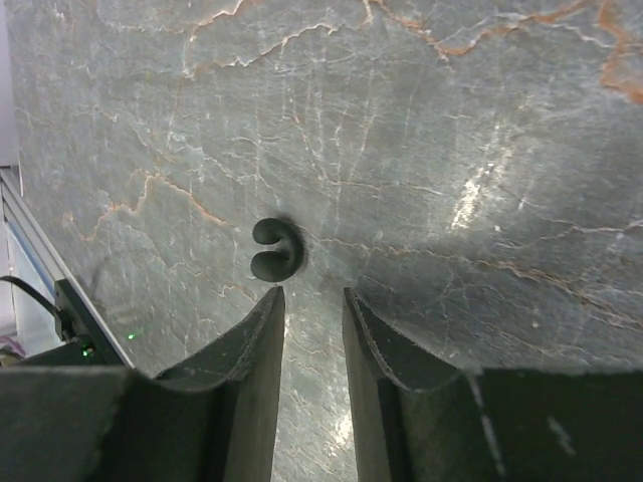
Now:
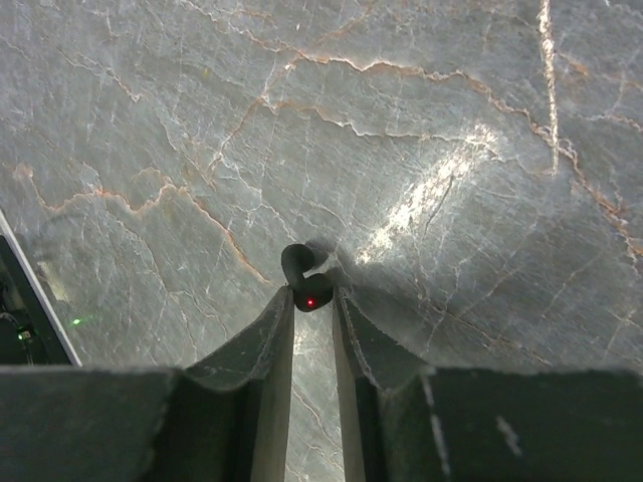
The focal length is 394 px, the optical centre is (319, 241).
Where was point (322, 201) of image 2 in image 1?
[238, 133]
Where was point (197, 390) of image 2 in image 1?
on the gripper
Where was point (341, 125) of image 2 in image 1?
[233, 64]
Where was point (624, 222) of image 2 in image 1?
[428, 31]
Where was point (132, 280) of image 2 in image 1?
[146, 272]
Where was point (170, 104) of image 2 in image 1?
[134, 111]
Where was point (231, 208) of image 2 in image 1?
[188, 173]
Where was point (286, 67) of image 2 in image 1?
[191, 40]
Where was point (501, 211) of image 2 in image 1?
[348, 71]
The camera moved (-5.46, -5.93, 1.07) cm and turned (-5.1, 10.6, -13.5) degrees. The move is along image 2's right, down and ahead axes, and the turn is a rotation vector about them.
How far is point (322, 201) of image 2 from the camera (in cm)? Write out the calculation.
In image 1: (238, 133)
Lens distortion: small
Without the rotation = (238, 133) rotated by (5.1, -10.6, 13.5) degrees = (190, 61)
Parallax in y = 61 - 201 = -140 px
Pixels from centre = 61 - 241 = -180 px
Depth = (focal length * move down - pixels from centre * move ahead) / parallax = (394 * (-5.93) - (-180) * 1.07) / (-140) = (-2336.42 - (-192.6)) / (-140) = -2143.82 / (-140) = 15.3 cm
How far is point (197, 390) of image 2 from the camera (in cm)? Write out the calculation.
In image 1: it moves with the camera, so can't triangulate
Depth ≈ 3.6 cm
